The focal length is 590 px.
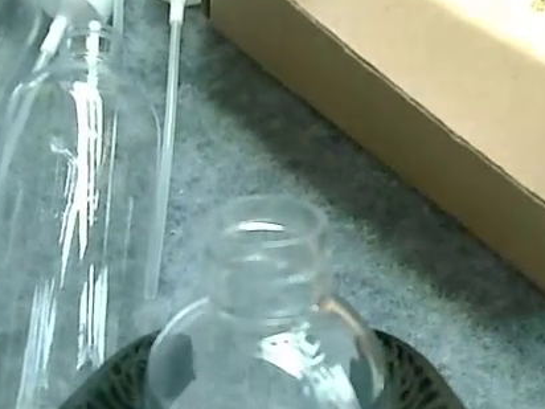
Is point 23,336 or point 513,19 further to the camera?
point 513,19

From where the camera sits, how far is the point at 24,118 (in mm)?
189

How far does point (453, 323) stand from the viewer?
0.177 m

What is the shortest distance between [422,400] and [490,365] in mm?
85

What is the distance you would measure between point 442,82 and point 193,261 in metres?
0.104

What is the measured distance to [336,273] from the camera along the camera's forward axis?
0.180 metres

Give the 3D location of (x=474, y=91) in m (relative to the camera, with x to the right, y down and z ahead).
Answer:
(0.069, -0.039, 0.204)

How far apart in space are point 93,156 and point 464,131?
0.120 metres

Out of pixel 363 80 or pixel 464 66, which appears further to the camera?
pixel 464 66

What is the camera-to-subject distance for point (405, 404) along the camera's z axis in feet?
0.328

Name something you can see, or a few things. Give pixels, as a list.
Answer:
- open bottle (266, 256)

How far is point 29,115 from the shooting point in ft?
0.619

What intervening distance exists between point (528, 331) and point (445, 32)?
0.106m

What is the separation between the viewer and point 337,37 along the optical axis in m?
0.160

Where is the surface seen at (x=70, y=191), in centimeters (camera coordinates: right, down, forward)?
(-6.0, -0.4, 18.1)

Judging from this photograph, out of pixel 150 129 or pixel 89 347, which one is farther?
pixel 150 129

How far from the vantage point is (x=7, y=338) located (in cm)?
16.7

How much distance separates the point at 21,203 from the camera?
0.180 meters
